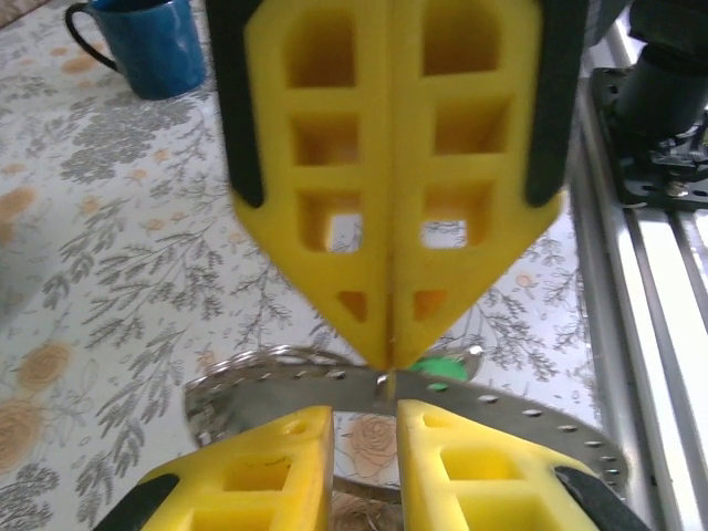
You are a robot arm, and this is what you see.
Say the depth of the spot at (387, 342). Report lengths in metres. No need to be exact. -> 0.07m
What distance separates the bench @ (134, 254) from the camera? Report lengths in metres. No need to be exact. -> 0.31m
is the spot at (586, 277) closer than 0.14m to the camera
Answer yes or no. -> no
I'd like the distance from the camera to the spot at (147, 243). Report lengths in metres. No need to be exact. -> 0.31m
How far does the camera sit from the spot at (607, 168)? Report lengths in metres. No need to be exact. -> 0.35m
